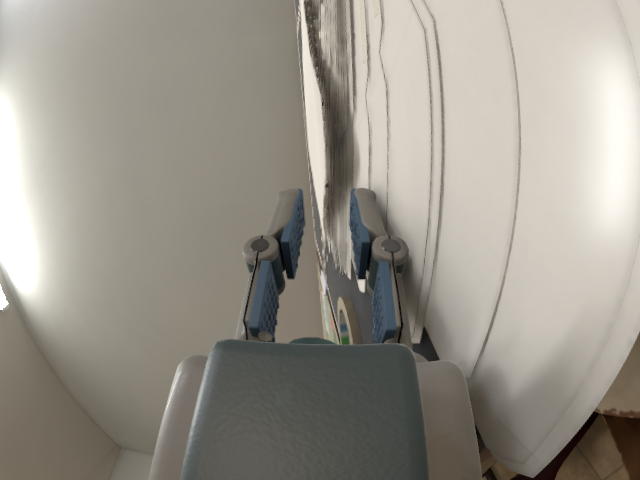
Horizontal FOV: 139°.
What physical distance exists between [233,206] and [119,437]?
7.281 feet

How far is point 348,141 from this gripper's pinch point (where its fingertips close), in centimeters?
7.1

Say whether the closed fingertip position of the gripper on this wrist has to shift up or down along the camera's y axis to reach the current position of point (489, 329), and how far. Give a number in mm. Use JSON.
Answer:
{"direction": "down", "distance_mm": 31}

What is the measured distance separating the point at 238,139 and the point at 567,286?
2.713 ft

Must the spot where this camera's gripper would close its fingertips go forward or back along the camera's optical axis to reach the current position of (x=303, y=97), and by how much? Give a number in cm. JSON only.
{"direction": "forward", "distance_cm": 48.1}

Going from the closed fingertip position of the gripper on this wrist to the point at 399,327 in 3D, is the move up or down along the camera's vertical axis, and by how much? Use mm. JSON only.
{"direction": "down", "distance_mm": 36}

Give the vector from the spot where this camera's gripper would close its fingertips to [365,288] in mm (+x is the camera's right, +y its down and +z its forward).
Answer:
(31, 46, 60)

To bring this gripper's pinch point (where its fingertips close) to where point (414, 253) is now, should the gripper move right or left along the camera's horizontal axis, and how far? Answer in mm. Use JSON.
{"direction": "right", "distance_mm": 32}

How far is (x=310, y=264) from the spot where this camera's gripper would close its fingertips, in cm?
77.4

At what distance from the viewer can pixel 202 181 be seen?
0.768 m

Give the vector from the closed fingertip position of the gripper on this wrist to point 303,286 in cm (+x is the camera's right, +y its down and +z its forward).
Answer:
(-6.2, 17.4, 79.4)

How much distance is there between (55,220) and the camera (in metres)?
0.718

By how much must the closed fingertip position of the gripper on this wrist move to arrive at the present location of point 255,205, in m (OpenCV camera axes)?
(-0.207, -0.100, 0.679)

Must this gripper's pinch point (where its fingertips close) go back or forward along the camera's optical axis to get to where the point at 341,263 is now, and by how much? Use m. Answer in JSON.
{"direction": "forward", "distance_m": 0.137}

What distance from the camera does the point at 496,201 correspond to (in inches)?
1.93

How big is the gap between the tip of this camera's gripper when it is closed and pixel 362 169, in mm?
42

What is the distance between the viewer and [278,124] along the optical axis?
0.738 meters

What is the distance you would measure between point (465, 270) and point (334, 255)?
0.225 meters

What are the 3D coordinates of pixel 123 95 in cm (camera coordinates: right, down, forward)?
(-66.4, -48.8, 62.5)

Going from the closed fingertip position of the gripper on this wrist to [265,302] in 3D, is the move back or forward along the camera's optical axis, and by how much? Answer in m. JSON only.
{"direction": "back", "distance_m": 0.050}
